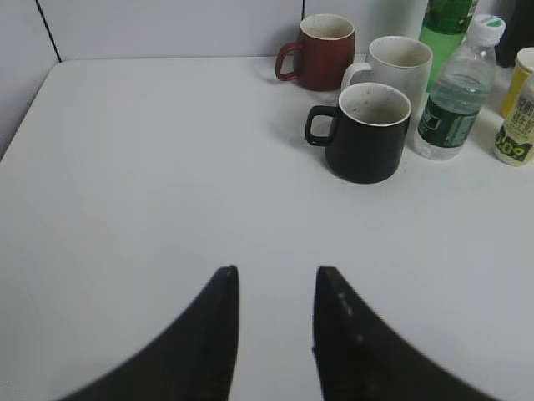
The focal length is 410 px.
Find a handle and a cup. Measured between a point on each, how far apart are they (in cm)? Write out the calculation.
Handle: at (294, 46), depth ≈ 58.2 cm
Cup: at (325, 43), depth ≈ 56.3 cm
Gap in the image plane ≈ 4.2 cm
Depth gap = 58.2 - 56.3 = 1.9 cm
Total distance = √(gap in the image plane² + depth gap²) = √(4.2² + 1.9²) = 4.6 cm
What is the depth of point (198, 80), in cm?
63.3
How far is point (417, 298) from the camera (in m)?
0.382
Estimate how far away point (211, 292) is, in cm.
9.8
